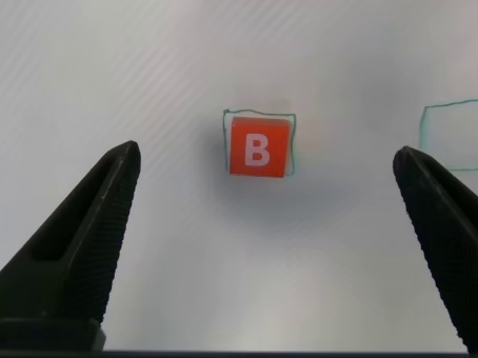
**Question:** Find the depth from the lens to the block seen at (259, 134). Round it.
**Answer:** 0.18 metres

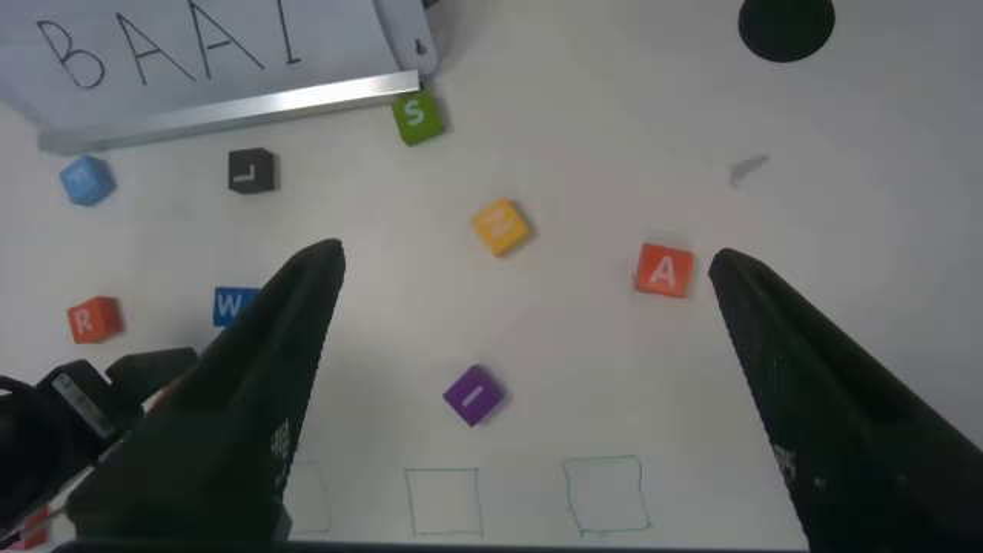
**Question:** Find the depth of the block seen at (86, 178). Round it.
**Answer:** 0.40 metres

